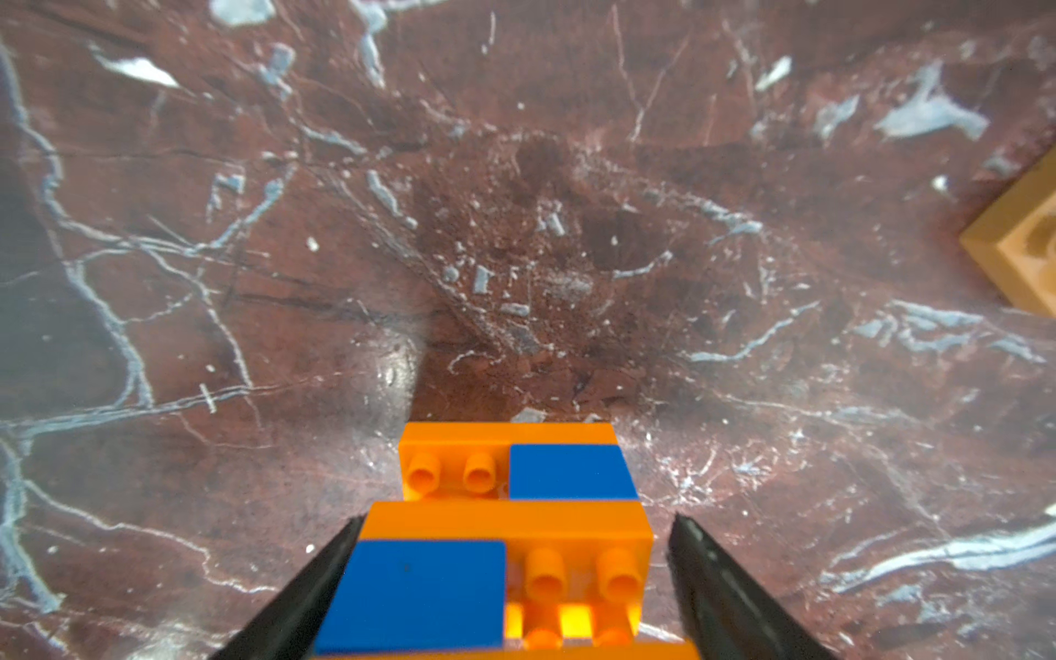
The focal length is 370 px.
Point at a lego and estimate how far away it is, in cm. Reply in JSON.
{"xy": [551, 471], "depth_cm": 9.3}
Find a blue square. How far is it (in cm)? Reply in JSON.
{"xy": [419, 597], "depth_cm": 6.7}
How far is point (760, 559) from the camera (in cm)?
13.7
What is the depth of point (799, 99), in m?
0.09
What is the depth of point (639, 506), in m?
0.09
